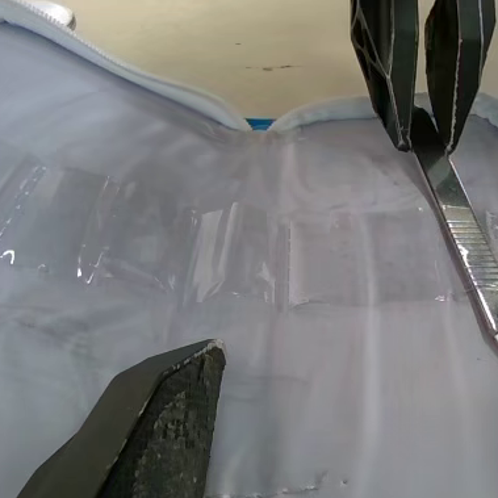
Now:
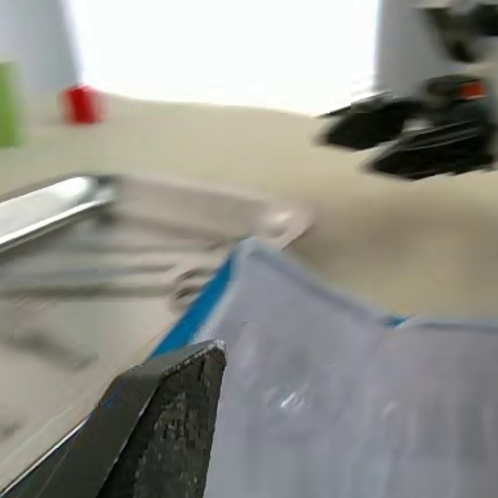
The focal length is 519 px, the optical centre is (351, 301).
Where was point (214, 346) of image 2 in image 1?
on the gripper
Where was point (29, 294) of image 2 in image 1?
out of view
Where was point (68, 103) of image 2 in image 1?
out of view
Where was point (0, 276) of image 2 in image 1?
out of view
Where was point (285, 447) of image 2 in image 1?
[25, 333]
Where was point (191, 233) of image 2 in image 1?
out of view
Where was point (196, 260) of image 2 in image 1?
out of view
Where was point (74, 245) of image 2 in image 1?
out of view
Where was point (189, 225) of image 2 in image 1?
out of view
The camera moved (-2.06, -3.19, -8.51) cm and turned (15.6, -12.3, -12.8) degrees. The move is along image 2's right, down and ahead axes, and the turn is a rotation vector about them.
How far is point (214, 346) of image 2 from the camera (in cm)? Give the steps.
Same point in image 1: it moves with the camera, so can't triangulate
Depth ≈ 9.7 cm
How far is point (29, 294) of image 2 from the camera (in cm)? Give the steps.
Same point in image 1: out of view, so can't triangulate
Depth ≈ 30.6 cm
